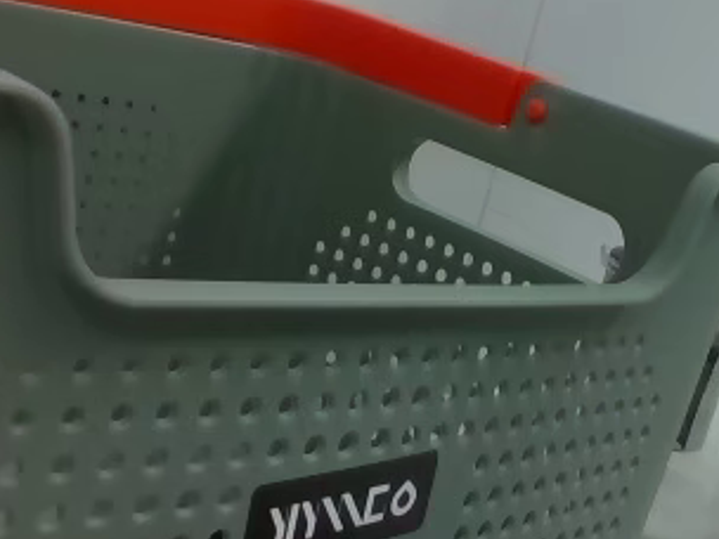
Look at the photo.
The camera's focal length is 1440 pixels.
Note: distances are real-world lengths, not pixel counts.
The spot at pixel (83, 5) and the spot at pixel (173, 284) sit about 0.284 m from each other.
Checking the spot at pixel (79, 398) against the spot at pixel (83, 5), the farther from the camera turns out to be the spot at pixel (83, 5).
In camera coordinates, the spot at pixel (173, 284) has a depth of 0.276 m.
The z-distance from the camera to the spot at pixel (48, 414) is 0.270 m.
